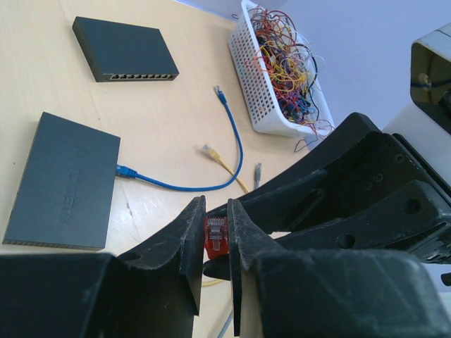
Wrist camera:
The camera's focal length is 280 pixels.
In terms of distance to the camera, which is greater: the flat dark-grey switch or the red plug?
the flat dark-grey switch
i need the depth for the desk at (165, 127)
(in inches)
19.2 in
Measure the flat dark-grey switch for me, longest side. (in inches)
6.1 in
